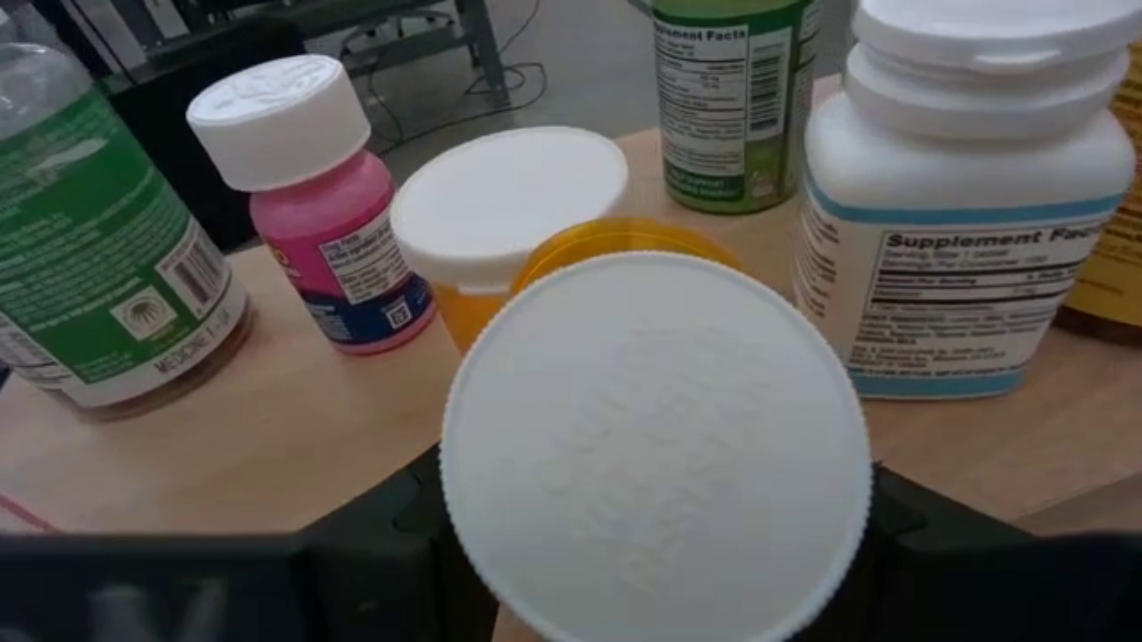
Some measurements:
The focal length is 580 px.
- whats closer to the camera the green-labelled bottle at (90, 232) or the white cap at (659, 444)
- the white cap
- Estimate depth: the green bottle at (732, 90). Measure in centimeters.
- around 16.7 cm
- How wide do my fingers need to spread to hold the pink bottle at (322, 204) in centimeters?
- around 3.6 cm
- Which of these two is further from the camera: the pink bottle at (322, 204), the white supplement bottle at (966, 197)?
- the pink bottle
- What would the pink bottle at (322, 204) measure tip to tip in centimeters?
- around 8.1 cm
